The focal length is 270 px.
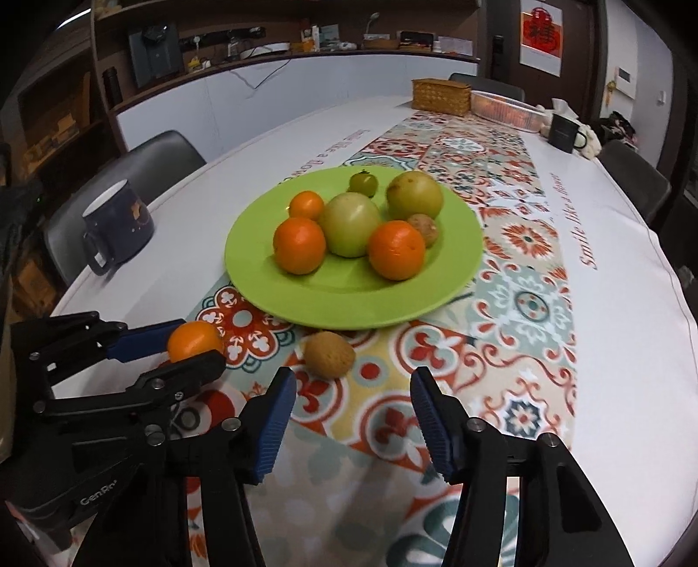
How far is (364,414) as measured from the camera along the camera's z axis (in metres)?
0.138

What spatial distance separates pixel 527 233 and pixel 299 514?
30.1 cm

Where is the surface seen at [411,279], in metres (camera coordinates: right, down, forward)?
(0.040, -0.014, 0.180)

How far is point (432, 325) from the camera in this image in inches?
6.74

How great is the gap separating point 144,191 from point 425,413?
55.1cm

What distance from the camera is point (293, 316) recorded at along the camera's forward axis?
0.512 ft

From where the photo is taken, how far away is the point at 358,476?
116 millimetres

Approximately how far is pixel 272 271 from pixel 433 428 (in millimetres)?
157

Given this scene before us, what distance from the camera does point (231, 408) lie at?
14.1cm

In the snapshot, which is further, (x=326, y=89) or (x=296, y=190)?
(x=326, y=89)

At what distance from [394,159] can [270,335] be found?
1.007 feet

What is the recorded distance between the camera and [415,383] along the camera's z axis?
0.359 feet

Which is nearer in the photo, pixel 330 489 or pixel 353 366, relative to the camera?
pixel 330 489

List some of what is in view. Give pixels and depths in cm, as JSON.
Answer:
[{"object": "patterned table runner", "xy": [519, 314], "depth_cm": 17.1}, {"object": "kiwi", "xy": [329, 353], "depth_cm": 13.8}]

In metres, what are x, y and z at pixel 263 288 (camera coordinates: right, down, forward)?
(-0.061, -0.008, 0.176)

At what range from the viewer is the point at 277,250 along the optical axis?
181 mm

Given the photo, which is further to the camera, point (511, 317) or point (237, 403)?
point (511, 317)

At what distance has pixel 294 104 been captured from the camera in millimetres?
1125
